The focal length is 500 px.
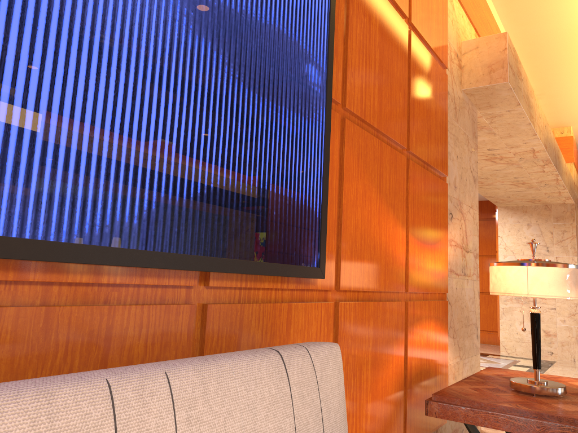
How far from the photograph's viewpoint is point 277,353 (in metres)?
1.29

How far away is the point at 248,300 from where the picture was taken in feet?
5.28

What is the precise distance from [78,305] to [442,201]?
2.72 metres

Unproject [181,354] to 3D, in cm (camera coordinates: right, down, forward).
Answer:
(-29, 42, 133)

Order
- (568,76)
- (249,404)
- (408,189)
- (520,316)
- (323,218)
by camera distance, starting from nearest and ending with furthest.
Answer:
(249,404) → (323,218) → (408,189) → (568,76) → (520,316)

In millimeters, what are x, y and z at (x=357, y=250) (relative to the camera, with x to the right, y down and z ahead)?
(308, 243, 2243)

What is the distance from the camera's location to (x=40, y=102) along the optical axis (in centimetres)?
98

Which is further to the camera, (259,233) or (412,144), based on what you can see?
(412,144)

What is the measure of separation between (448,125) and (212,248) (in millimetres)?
2811

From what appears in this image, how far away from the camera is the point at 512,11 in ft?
18.1

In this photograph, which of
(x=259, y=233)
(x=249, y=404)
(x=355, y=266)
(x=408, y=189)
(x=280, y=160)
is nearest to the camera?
(x=249, y=404)

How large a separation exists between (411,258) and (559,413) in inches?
39.1

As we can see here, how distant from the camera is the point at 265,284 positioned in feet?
5.43

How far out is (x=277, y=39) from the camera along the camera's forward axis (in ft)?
5.57

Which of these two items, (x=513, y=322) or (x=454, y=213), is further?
(x=513, y=322)

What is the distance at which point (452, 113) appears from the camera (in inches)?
151

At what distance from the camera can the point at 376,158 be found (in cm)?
247

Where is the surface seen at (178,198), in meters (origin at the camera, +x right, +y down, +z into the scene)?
(-0.28, 0.01, 1.28)

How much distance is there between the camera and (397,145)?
9.10ft

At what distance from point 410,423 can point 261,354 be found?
1.80 m

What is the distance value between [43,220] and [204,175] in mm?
469

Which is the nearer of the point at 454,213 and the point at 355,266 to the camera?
the point at 355,266

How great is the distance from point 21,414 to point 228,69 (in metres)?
1.04
